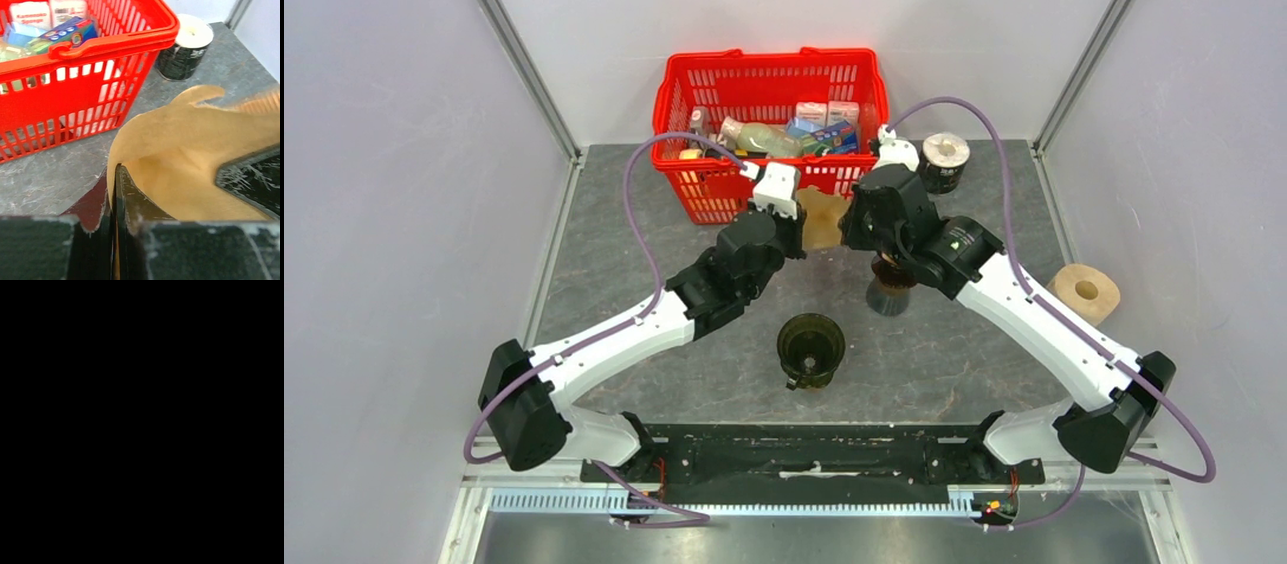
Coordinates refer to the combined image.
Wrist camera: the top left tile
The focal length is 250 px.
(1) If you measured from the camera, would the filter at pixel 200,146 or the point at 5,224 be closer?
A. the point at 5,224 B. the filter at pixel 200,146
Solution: A.
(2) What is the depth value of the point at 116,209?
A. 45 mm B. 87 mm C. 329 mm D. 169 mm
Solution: B.
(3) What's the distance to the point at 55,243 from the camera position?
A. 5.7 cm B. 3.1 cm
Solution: B.
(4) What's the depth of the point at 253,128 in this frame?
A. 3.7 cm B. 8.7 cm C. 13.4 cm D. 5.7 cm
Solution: C.
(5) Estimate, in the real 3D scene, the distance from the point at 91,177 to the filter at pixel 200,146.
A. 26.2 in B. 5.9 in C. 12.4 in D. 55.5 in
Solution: C.
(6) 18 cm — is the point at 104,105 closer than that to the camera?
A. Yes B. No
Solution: B.
